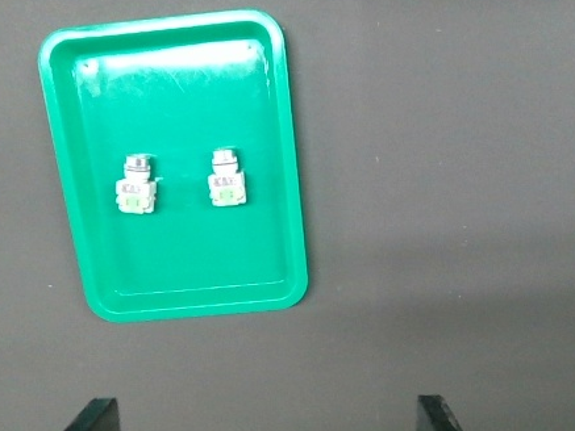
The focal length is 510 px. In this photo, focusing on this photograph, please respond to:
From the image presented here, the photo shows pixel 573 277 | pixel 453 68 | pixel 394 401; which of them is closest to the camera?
pixel 453 68

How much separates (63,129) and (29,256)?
0.563 feet

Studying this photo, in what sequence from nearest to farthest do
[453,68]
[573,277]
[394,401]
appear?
[453,68]
[573,277]
[394,401]

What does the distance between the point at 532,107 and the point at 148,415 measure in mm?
606

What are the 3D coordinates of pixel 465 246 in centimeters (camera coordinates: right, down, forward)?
(21.2, 3.7, 59.9)

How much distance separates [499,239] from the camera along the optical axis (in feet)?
1.96

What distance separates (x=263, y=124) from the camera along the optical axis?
1.909 ft

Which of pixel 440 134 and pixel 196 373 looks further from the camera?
pixel 196 373

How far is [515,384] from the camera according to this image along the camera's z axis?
0.63 meters

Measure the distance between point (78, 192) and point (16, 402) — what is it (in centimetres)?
31.2

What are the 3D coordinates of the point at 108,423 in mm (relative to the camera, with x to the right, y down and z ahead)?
(-51, 59, 143)

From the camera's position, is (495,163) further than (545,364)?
No

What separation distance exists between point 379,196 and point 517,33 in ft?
0.75

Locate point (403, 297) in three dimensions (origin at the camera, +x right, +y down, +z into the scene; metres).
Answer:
(0.142, 0.101, 0.615)

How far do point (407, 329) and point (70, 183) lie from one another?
1.419 feet

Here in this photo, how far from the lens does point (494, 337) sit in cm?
62.0

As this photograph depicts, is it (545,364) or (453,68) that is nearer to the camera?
(453,68)

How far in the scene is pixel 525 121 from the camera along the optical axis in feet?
1.86

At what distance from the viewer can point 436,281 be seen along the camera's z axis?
0.61 meters

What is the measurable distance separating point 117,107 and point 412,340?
448mm

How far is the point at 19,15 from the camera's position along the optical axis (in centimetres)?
57.3

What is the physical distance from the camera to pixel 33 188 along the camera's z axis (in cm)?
61.1

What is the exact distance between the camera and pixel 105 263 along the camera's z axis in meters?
0.62
